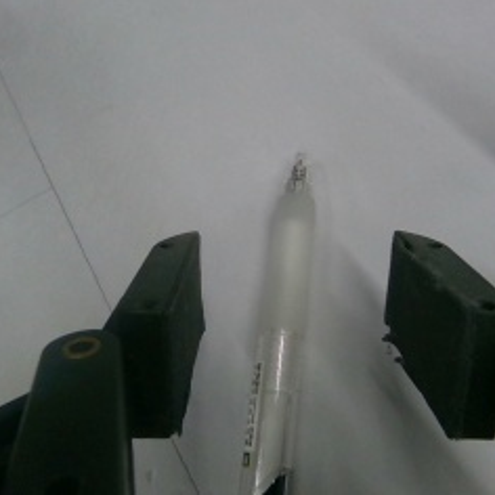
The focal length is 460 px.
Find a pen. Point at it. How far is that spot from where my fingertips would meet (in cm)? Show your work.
Where the fingertips would meet: pixel (291, 269), depth ≈ 11.2 cm
Pen: pixel (282, 307), depth ≈ 12.2 cm
Ahead = object depth - fingertip depth = 12.2 - 11.2 = 1.0 cm
Right of the fingertips ≈ -0.2 cm
Down from the fingertips ≈ 1.1 cm
Distance = √(ahead² + right² + down²) = √(1.0² + (-0.2)² + 1.1²) = 1.5 cm
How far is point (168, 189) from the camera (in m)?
0.143
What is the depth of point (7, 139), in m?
0.161
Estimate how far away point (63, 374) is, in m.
0.061
